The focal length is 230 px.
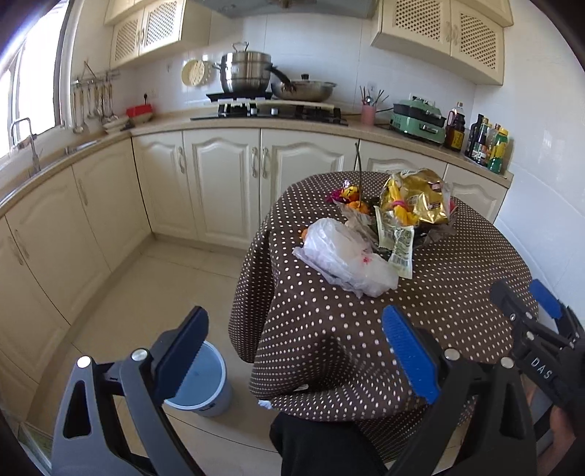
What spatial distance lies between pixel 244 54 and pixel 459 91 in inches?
52.66

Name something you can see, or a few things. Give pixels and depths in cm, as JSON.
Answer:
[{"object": "green appliance", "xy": [417, 117], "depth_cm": 79.2}, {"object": "pale green wrapper", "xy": [400, 245], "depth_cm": 28.3}, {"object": "brown dotted cloth", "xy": [366, 330], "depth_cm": 20.0}, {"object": "counter", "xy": [165, 128], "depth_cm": 89.9}, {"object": "crumpled white plastic bag", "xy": [344, 256], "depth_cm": 21.9}, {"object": "gold snack bag", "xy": [417, 196], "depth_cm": 31.8}]

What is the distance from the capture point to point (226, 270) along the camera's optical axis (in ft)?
4.094

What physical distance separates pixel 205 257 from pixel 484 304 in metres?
1.369

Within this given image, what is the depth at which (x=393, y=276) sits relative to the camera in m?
0.225

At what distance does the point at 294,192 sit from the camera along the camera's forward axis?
1.424 feet

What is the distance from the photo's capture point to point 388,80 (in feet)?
3.342

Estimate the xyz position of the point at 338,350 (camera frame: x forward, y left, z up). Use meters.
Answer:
(0.226, -0.049, -0.116)

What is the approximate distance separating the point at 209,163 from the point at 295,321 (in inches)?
38.23

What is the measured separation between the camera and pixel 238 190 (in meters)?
1.054

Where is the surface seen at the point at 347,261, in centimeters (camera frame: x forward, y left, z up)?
(21.8, -5.2, -1.6)

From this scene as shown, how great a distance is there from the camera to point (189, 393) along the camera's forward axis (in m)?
0.662

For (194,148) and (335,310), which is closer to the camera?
(335,310)

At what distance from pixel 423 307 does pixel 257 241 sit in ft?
0.874

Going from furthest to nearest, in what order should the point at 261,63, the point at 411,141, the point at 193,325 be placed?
the point at 261,63 > the point at 411,141 > the point at 193,325

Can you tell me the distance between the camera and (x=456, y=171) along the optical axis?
769 mm

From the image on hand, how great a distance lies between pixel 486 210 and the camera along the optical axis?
81.9cm

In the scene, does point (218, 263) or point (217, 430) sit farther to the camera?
point (218, 263)
